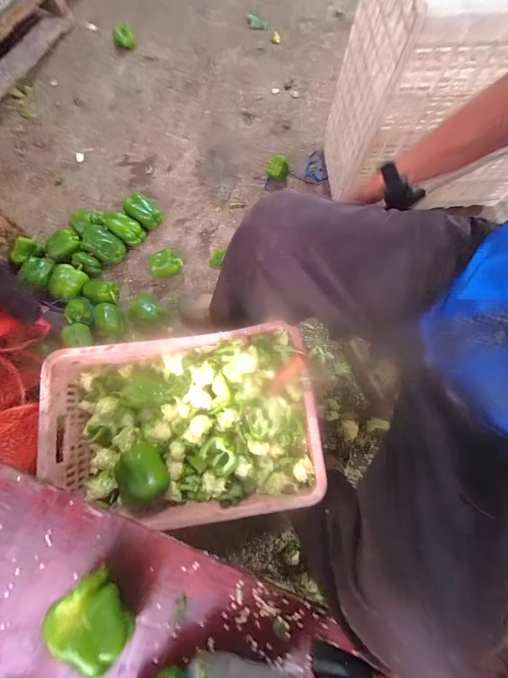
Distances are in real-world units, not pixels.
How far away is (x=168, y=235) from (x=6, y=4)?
1.21 m

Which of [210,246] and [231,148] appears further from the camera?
[231,148]

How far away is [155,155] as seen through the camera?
1.04 meters

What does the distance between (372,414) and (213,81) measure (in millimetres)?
1503

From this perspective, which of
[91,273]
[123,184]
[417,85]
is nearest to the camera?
[417,85]

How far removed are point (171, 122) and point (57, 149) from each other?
1.540 feet

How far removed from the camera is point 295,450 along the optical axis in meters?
0.52

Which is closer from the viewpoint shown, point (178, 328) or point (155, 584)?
point (155, 584)

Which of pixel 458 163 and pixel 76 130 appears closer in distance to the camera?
pixel 458 163

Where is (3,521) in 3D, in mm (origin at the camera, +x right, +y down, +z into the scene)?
(-375, 272, 388)

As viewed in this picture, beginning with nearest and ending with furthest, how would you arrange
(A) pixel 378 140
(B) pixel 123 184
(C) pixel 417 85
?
(C) pixel 417 85 → (A) pixel 378 140 → (B) pixel 123 184

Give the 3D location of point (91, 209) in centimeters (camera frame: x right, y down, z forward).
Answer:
(-60.0, -47.8, 95.3)

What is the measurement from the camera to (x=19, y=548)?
383mm

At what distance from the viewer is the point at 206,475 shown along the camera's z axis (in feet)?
1.73

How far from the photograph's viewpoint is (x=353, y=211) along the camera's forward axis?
34.8 centimetres

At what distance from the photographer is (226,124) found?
42.37 inches

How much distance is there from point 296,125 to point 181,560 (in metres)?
1.44

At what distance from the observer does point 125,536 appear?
1.243 ft

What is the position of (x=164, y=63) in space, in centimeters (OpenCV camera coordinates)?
(-42.4, -129.8, 122.3)

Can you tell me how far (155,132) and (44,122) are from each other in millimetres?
452

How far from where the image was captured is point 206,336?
1.766 feet

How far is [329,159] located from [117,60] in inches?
44.72

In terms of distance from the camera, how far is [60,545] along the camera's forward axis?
0.38 metres
